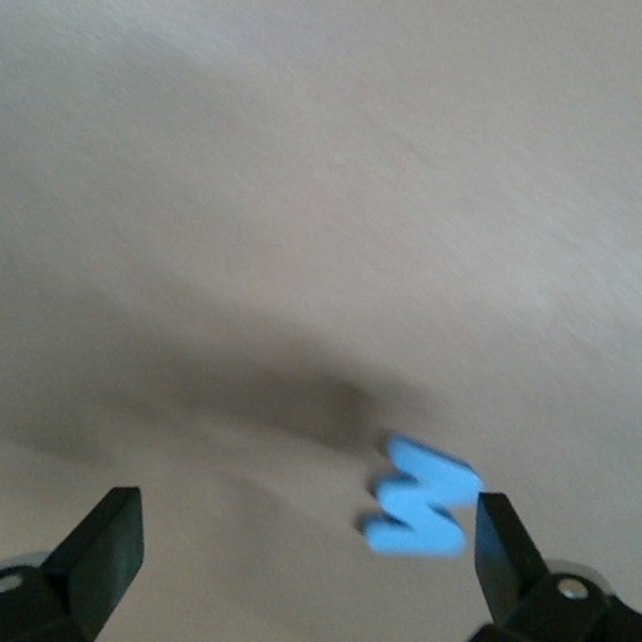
Projected onto the approach axis, the distance from the fingertips to the blue zigzag letter comes to 19 mm.
The lateral move that lines the hand up with the blue zigzag letter is 38 mm right.
Measured in the wrist cam image, the blue zigzag letter's vertical distance from the end effector's aim line is 3 mm up.
